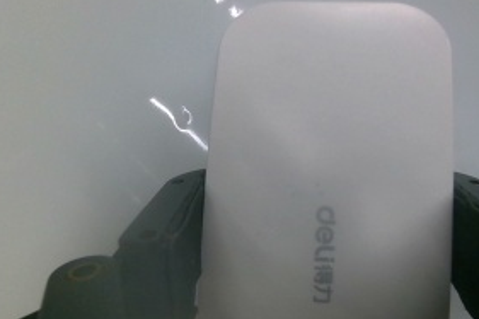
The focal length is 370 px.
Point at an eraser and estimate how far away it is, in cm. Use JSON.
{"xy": [331, 190], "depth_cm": 8.4}
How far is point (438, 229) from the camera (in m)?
0.084
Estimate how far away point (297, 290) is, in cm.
8.3
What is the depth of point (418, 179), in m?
0.084
